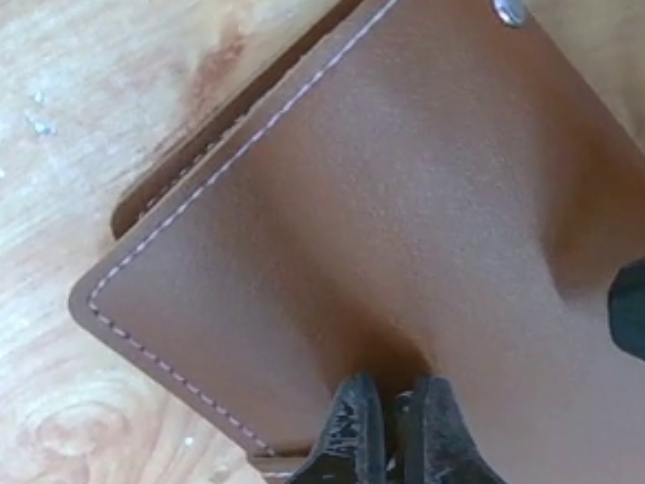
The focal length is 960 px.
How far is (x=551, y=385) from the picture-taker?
0.505 ft

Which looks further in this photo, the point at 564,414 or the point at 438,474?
the point at 564,414

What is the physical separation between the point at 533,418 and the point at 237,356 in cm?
5.0

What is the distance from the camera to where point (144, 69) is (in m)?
0.150

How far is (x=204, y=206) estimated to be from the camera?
0.144 meters

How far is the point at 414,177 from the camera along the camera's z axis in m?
0.144

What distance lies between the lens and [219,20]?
0.487 ft

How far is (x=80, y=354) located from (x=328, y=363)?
0.044 meters

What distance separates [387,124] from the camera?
14.2 cm

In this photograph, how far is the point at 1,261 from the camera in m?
0.159

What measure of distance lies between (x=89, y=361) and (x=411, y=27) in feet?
0.255

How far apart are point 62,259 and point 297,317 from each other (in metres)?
0.040

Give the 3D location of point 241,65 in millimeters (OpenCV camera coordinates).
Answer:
(-12, -27, 151)

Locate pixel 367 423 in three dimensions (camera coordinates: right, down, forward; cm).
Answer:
(0.6, 2.3, 11.9)

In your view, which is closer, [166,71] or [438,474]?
[438,474]

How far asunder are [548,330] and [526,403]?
0.043 feet

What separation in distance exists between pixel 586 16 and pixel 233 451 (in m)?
0.096

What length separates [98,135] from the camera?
0.502 feet

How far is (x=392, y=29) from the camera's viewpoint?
0.139m

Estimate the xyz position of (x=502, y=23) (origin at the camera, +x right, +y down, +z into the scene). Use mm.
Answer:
(27, -32, 140)
